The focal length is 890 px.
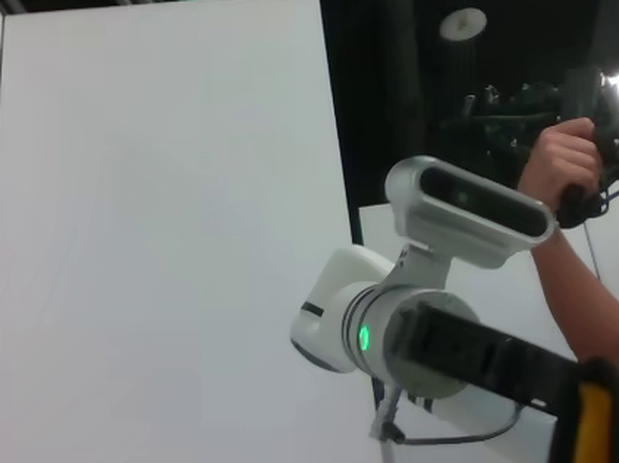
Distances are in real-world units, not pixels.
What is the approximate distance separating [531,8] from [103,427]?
11.221 ft

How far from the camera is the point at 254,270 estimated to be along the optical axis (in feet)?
3.025

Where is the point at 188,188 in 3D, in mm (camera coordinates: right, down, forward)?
(-131, -47, 962)

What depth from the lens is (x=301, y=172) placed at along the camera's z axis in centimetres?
97.0

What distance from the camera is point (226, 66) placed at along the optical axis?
3.388 ft

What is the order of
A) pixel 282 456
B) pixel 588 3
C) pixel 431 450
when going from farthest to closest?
pixel 588 3, pixel 431 450, pixel 282 456

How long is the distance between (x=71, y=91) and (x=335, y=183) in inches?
12.74

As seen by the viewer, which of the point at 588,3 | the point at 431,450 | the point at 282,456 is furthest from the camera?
the point at 588,3

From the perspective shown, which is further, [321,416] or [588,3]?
[588,3]

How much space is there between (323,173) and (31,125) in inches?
13.07

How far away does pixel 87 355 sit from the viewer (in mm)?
882

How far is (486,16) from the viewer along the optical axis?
12.691ft

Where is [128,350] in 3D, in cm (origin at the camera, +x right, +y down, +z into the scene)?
(-18.0, 11.9, 88.5)

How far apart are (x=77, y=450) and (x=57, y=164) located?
0.313 meters

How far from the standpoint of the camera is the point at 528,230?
0.524 m

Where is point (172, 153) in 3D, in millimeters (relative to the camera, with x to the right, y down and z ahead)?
(-152, -87, 981)

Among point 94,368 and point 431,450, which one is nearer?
point 94,368

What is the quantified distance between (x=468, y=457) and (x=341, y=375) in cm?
58.4

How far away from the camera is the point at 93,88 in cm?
101.8

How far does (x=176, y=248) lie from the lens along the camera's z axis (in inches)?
36.68

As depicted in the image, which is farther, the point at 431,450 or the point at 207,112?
the point at 431,450

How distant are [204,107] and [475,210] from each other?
55.4cm

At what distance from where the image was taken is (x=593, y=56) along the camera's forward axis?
13.870ft
